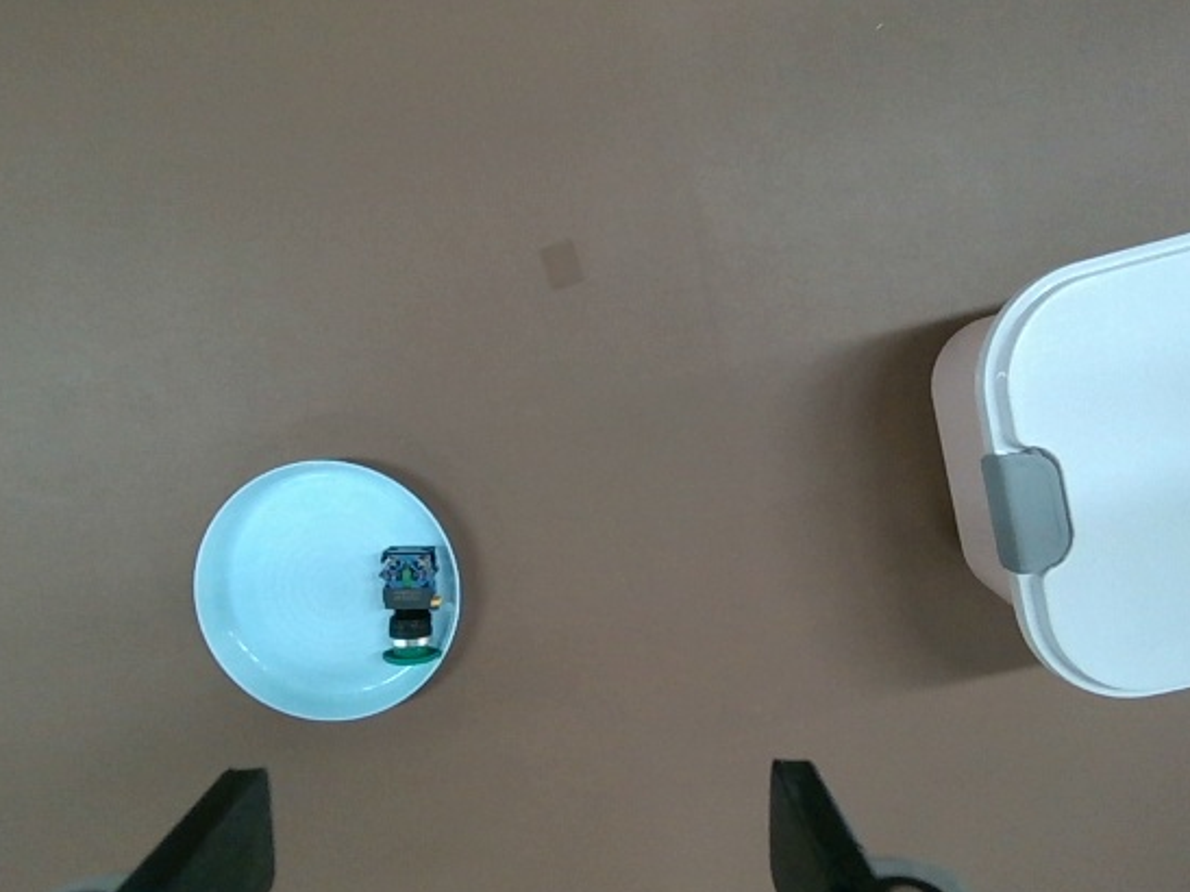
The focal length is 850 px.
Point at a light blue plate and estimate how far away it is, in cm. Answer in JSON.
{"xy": [290, 590], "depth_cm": 59.6}
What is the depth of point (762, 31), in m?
0.557
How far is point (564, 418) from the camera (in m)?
0.584
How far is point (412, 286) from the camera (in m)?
0.576
